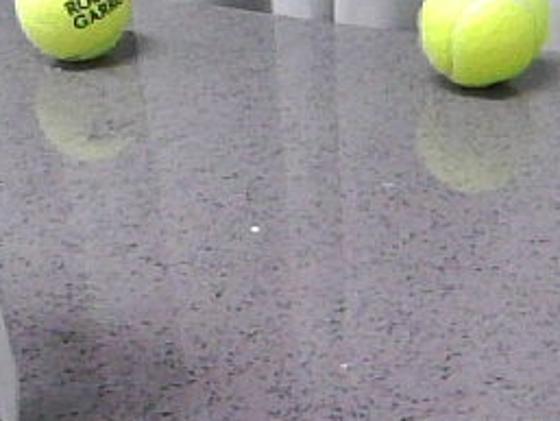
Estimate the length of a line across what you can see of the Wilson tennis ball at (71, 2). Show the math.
Physical span ≈ 6.8 cm
Opposite edges: (14, 2), (129, 2)
Span in pixels = 129 - 14 = 115 px
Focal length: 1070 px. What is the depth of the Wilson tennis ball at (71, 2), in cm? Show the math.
Depth = focal length × physical span / span in pixels = 1070 × 6.8 / 115 = 63.3 cm
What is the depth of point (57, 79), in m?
0.641
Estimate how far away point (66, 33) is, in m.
0.633
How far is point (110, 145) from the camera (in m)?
0.563
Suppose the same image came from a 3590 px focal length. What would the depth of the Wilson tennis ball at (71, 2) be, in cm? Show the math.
Depth = focal length × physical span / span in pixels = 3590 × 6.8 / 115 = 212.3 cm
